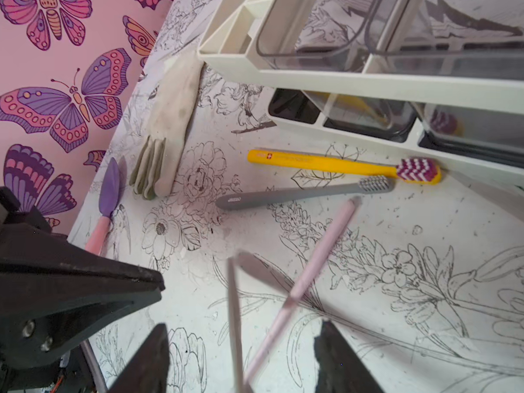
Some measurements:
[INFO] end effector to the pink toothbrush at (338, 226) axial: 0.129 meters
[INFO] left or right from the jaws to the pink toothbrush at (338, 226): Right
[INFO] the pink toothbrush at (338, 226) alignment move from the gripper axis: Right by 0.075 meters and down by 0.051 meters
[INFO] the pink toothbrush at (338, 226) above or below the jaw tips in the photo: Above
